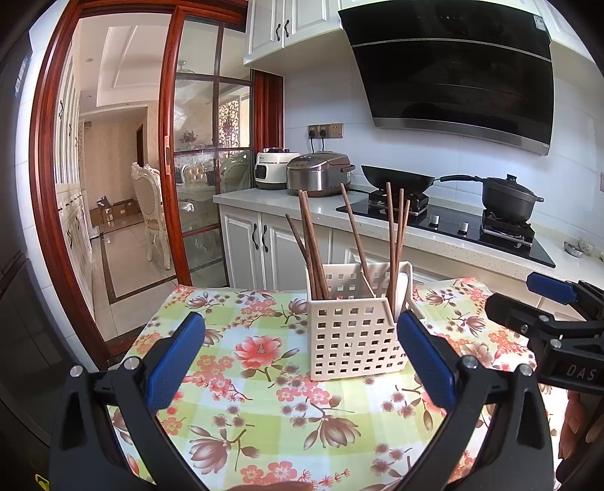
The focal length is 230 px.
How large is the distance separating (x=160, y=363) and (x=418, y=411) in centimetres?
31.3

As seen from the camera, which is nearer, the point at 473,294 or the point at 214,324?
the point at 214,324

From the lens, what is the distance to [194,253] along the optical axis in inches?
55.20

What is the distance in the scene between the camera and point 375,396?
0.855 ft

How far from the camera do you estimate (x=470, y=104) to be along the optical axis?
2.063ft

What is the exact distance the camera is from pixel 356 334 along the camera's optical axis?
0.829 ft

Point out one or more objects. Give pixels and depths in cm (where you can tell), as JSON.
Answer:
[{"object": "range hood", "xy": [453, 76], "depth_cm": 58.4}, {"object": "red-framed glass door", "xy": [211, 170]}, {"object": "white counter", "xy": [264, 204], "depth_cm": 98.1}]

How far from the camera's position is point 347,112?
1.18m

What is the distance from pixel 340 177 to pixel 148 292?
1.82 meters

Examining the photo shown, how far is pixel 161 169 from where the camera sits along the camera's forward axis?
107.6 centimetres

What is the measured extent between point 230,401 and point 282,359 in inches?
4.25

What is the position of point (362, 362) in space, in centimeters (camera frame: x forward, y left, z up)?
(27.6, -8.1, -15.1)

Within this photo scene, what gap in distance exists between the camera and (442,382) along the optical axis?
0.206 ft

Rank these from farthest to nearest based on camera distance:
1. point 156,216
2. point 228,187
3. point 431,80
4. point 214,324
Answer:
point 156,216, point 228,187, point 431,80, point 214,324

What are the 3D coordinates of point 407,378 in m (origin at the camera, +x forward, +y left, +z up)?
(0.280, -0.157, -0.192)

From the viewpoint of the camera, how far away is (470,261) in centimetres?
49.7

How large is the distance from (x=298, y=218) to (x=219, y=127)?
3.141 ft

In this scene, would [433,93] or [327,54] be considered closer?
[433,93]
